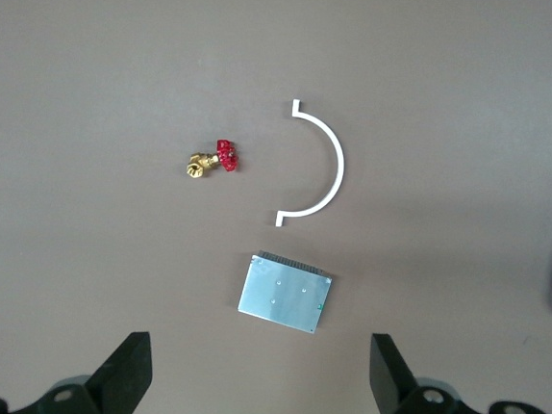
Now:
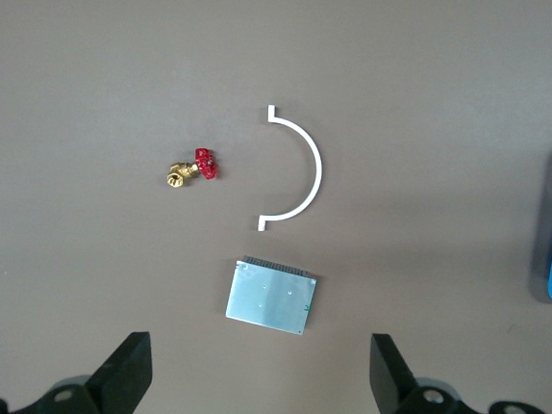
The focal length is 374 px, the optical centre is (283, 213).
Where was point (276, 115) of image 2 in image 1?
[300, 109]
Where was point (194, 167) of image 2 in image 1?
[215, 158]
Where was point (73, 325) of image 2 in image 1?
[84, 311]
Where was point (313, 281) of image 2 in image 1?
[329, 280]
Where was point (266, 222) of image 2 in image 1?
[284, 218]
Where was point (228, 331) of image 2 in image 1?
[239, 326]
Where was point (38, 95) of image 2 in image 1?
[62, 78]
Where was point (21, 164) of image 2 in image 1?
[41, 146]
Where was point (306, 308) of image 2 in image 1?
[319, 307]
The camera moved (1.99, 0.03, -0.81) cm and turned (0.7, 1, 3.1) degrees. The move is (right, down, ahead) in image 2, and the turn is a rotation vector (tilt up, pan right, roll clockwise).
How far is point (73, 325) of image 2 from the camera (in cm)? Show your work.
Match in image 1: (84, 311)
Lens distortion: small
Without the rotation = (84, 311) rotated by (-0.7, -1, -3.1) degrees = (81, 328)
Parallax in x = 81 - 73 = 8 px, too small to triangulate
Depth ≈ 66.2 cm
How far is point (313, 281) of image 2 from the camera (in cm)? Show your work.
Match in image 1: (329, 280)
Lens distortion: small
Without the rotation = (329, 280) rotated by (-0.7, -1, -3.1) degrees = (326, 282)
Parallax in x = 326 - 313 = 13 px
Pixels from centre = 326 - 283 = 43 px
Depth = (focal length × move right - pixels from centre × move ahead) / parallax = (374 × 1.99 - 43 × (-0.81)) / 13 = (744.26 - (-34.83)) / 13 = 779.09 / 13 = 59.9 cm
